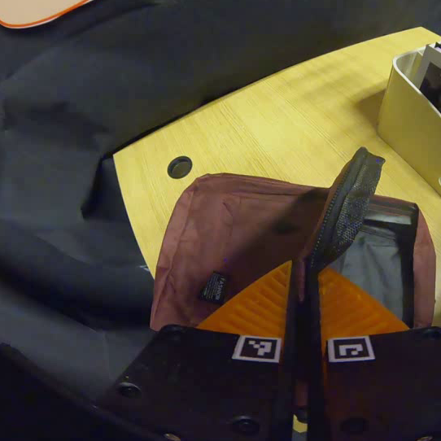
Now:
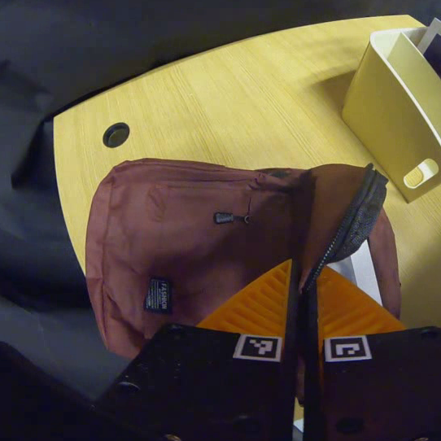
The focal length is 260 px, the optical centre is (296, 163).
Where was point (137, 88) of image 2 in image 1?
[191, 124]
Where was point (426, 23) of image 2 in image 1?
[437, 32]
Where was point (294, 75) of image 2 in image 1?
[330, 99]
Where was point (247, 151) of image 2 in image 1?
[302, 173]
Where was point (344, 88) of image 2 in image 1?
[377, 107]
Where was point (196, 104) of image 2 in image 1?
[249, 134]
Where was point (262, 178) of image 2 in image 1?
[315, 190]
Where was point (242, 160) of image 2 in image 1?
[299, 180]
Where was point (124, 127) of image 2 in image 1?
[186, 160]
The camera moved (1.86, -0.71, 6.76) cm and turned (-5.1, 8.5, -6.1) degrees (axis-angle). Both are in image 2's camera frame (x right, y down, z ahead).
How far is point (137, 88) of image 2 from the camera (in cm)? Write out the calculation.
In image 1: (191, 124)
Lens distortion: too large to triangulate
Depth by eye ~ 46.5 cm
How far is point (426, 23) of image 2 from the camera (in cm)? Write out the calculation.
In image 1: (437, 32)
Lens distortion: too large to triangulate
Depth by eye ~ 84.0 cm
